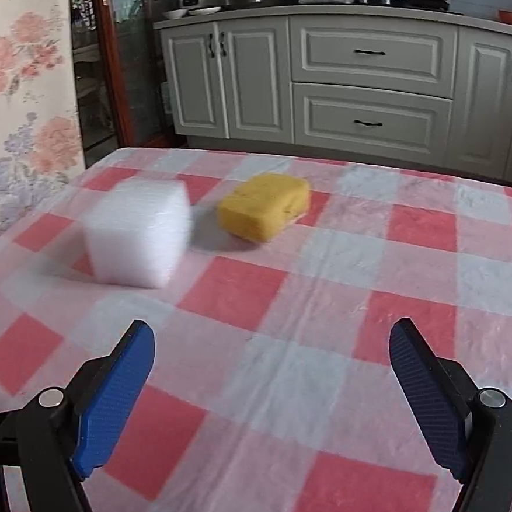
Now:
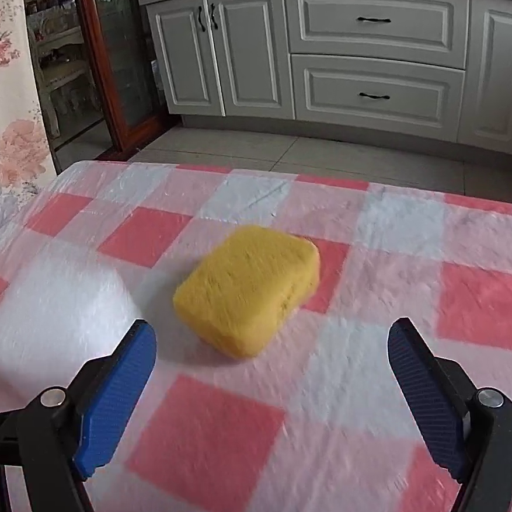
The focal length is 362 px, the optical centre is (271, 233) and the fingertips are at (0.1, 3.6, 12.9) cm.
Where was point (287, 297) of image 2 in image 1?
[288, 205]
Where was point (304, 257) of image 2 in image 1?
[301, 185]
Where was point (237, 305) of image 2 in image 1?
[259, 205]
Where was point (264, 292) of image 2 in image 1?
[274, 200]
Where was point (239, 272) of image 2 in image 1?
[259, 191]
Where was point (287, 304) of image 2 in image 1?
[289, 210]
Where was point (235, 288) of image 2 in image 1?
[257, 197]
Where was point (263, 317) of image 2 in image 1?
[272, 217]
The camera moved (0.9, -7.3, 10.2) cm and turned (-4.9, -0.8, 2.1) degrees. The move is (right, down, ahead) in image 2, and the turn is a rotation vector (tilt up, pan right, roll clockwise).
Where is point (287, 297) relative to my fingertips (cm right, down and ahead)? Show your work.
Same point in image 1: (288, 205)
Lens distortion: small
Corrected for the turn = (288, 205) rotated by (4.9, 0.8, -2.1) degrees = (292, 173)
Shift in y = 173 − 297 = -124 px
Pixels from centre = 173 − 233 = -60 px
Depth = (focal length × move down − pixels from centre × move ahead) ÷ shift = (362 × (-7.3) − (-60) × 10.2) ÷ (-124) = (-2642.6 − (-612)) ÷ (-124) = -2030.6 ÷ (-124) = 16.4 cm
Right of the camera = (x − centre x) × depth ÷ focal length = (287 − 271) × 16.4 ÷ 362 = 0.7 cm
Down from the camera = (y − centre y) × depth ÷ focal length = (297 − 233) × 16.4 ÷ 362 = 2.9 cm
Offset = (right, down, depth) − fingertips = (0.7, 2.9, 16.4) − (0.1, 3.6, 12.9) = (0.6, -0.7, 3.5) cm
Between the fingers? no
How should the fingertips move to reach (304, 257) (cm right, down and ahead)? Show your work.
Same point in image 1: (301, 185)
Lens distortion: small
Corrected for the turn = (301, 185) rotated by (4.9, 0.8, -2.1) degrees = (304, 152)
Shift in y = 152 − 257 = -105 px
Pixels from centre = 152 − 233 = -81 px
Depth = (focal length × move down − pixels from centre × move ahead) ÷ shift = (362 × (-7.3) − (-81) × 10.2) ÷ (-105) = (-2642.6 − (-826.2)) ÷ (-105) = -1816.4 ÷ (-105) = 17.3 cm
Right of the camera = (x − centre x) × depth ÷ focal length = (304 − 271) × 17.3 ÷ 362 = 1.6 cm
Down from the camera = (y − centre y) × depth ÷ focal length = (257 − 233) × 17.3 ÷ 362 = 1.1 cm
Offset = (right, down, depth) − fingertips = (1.6, 1.1, 17.3) − (0.1, 3.6, 12.9) = (1.5, -2.5, 4.4) cm
Between the fingers? no
